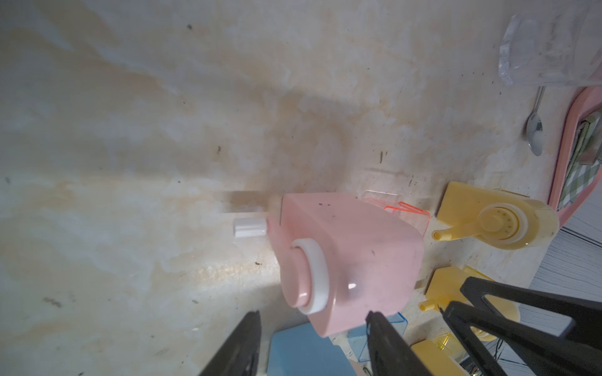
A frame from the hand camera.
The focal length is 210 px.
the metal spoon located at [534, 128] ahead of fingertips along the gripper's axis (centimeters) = 23
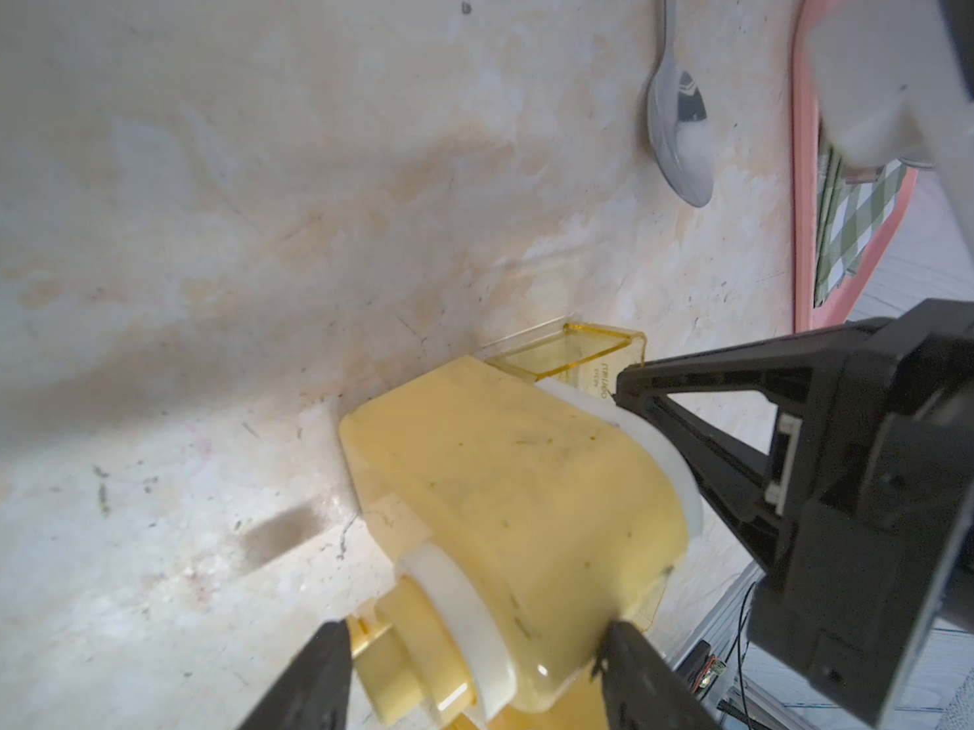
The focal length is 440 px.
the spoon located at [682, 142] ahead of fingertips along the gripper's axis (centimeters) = 14
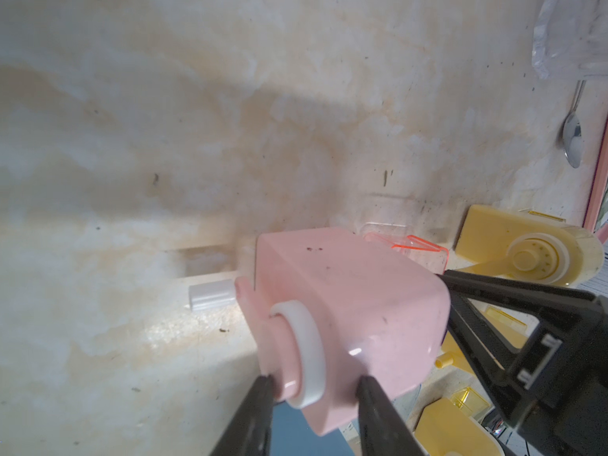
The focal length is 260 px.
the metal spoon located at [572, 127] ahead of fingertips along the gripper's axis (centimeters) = 24
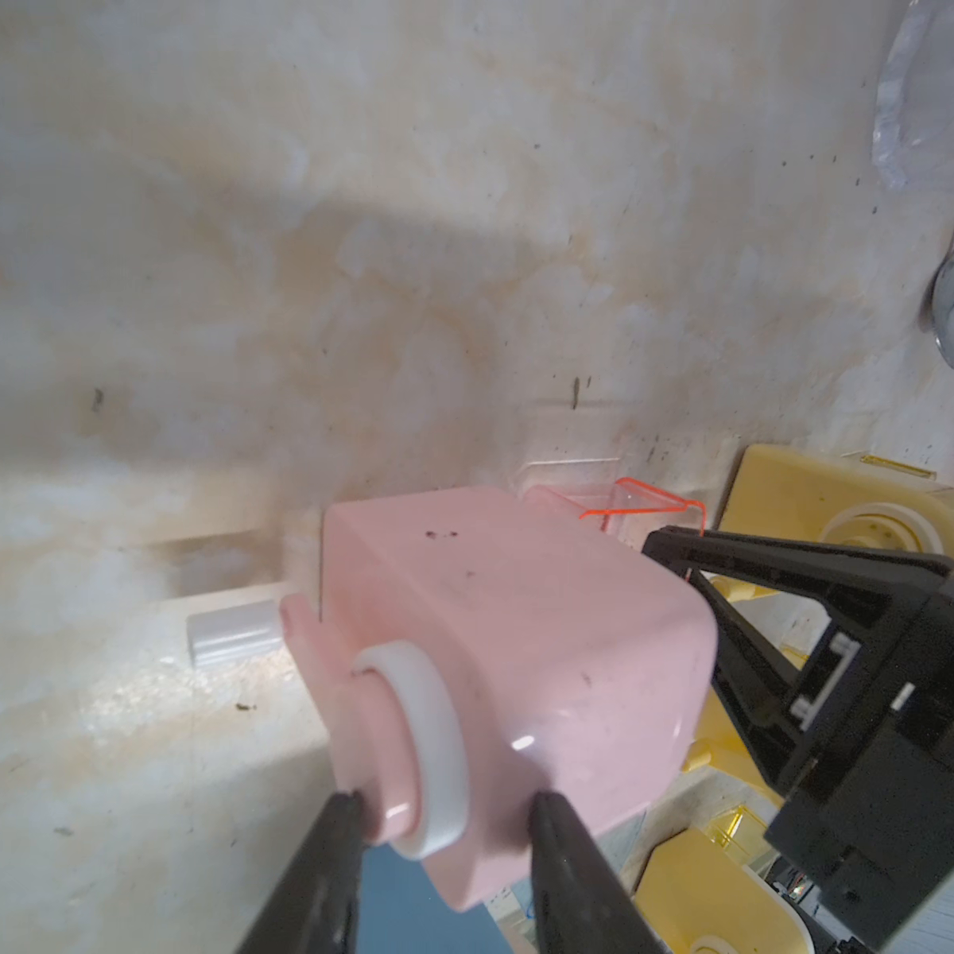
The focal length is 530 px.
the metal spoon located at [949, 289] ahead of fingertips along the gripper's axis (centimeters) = 24
